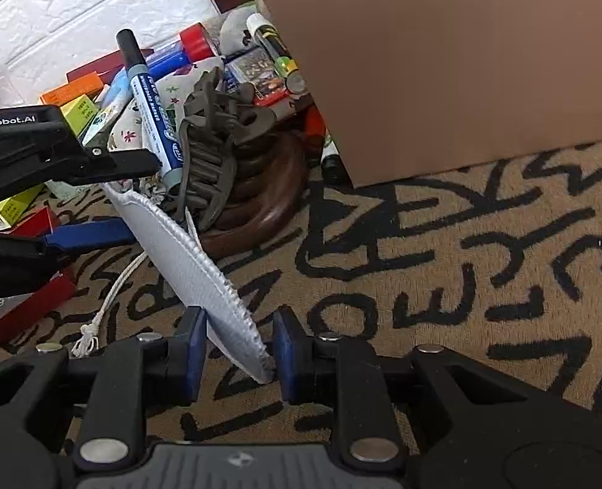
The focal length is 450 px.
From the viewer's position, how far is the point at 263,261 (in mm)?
227

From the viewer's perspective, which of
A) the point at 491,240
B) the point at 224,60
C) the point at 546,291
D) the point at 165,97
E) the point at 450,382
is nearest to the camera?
the point at 450,382

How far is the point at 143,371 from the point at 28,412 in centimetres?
2.9

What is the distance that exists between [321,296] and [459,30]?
123mm

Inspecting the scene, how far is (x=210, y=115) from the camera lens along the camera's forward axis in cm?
24.2

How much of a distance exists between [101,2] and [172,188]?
341 mm

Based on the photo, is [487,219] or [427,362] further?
[487,219]

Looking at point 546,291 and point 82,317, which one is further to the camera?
point 82,317

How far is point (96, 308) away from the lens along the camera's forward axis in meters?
0.254

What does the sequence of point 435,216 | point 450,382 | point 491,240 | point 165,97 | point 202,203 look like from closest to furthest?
point 450,382 < point 491,240 < point 435,216 < point 202,203 < point 165,97

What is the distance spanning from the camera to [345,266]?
0.203 metres

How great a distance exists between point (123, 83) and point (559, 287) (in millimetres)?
353

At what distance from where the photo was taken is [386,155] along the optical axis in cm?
21.5

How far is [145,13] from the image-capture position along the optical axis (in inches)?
17.51

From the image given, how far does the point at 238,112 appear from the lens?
0.811 ft

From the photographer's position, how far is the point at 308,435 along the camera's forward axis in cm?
15.5

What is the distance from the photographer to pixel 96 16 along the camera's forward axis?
44.8cm

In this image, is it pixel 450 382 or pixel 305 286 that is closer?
pixel 450 382

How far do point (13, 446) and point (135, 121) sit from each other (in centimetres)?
26.6

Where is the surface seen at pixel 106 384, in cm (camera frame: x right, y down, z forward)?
(-3.3, 2.5, 7.3)

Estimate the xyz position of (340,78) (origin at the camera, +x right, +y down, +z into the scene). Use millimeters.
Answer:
(18, -69, 185)

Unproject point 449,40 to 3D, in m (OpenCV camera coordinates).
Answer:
(0.061, -0.078, 0.162)

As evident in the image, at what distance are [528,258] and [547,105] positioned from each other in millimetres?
69
